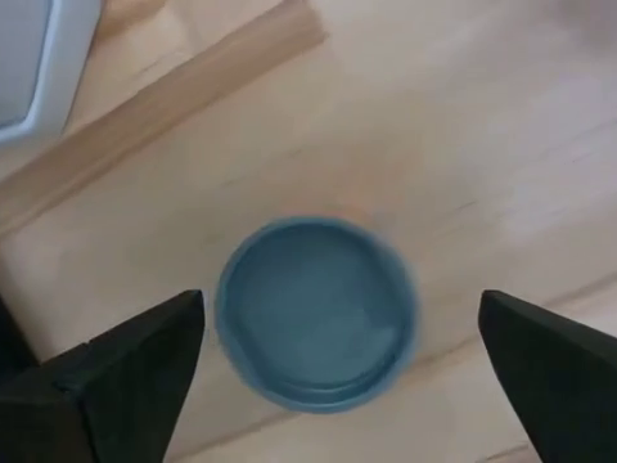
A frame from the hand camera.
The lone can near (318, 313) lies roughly 2.0 inches from the fingertips.
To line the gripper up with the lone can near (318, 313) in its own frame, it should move 0.2 inches left and 1.0 inches down.
